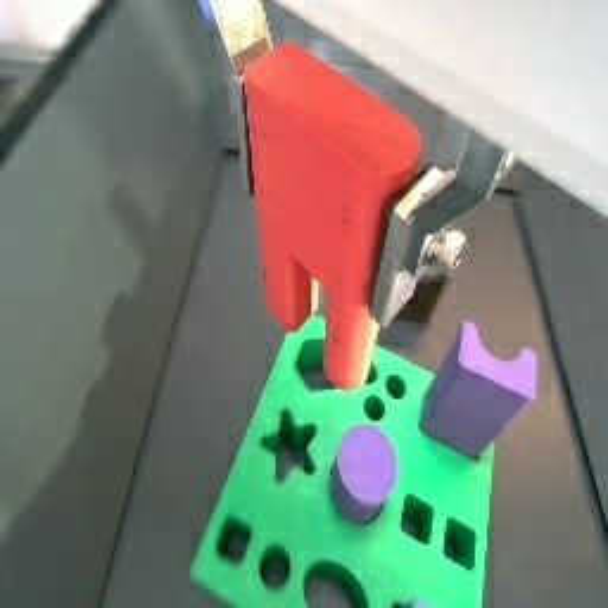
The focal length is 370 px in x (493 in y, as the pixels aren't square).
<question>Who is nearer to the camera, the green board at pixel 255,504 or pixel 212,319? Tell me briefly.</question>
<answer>Looks like the green board at pixel 255,504.</answer>
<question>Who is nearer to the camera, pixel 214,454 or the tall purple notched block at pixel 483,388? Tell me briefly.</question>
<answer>Looks like the tall purple notched block at pixel 483,388.</answer>
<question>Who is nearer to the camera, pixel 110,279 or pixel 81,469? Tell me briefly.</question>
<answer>Looks like pixel 81,469.</answer>
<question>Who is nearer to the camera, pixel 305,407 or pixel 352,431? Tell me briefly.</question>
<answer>Looks like pixel 352,431.</answer>
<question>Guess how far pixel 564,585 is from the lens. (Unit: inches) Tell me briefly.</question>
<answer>Roughly 14.2 inches.</answer>
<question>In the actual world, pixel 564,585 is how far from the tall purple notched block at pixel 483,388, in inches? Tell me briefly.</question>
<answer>Approximately 7.9 inches.</answer>
